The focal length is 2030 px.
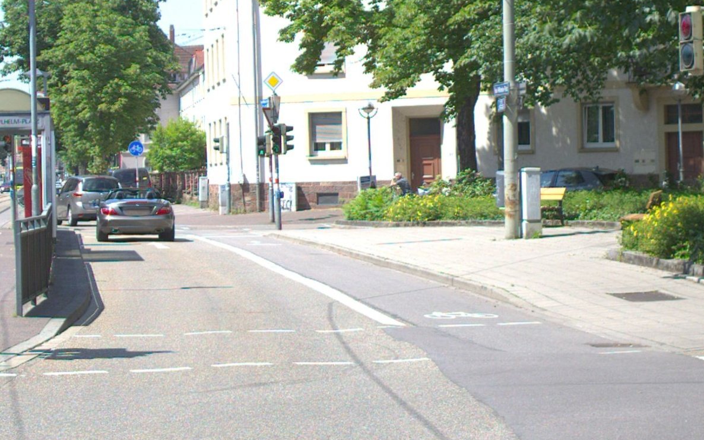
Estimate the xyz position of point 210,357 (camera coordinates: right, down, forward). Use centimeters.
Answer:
(-122, 117, 1742)

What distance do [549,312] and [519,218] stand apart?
2287 centimetres

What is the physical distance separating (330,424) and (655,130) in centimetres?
5553

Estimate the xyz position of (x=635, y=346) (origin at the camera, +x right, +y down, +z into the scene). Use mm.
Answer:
(2629, 1163, 19048)

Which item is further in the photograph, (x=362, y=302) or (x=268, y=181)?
(x=268, y=181)

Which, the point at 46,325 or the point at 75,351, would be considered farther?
the point at 46,325

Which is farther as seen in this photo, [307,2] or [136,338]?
[307,2]

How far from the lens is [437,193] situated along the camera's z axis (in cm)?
5974

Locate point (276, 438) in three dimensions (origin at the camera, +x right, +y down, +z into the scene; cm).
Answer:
(-44, 127, 1189)

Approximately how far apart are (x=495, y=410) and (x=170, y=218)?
34.4 meters

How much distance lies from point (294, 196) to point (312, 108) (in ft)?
43.7

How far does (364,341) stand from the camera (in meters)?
19.6

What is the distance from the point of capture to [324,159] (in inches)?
2823

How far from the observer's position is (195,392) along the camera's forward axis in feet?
47.0

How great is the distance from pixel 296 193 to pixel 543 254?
25987 mm

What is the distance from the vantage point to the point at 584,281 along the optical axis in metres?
26.7

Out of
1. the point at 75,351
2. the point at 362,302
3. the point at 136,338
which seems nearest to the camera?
the point at 75,351

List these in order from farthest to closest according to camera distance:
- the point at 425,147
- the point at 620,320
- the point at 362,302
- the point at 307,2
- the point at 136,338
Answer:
the point at 425,147
the point at 307,2
the point at 362,302
the point at 620,320
the point at 136,338

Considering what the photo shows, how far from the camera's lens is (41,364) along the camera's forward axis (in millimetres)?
16108

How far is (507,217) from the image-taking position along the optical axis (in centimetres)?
4626

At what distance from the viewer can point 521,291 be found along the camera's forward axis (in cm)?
2539

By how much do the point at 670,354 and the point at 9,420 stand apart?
734cm

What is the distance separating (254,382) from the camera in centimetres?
1508
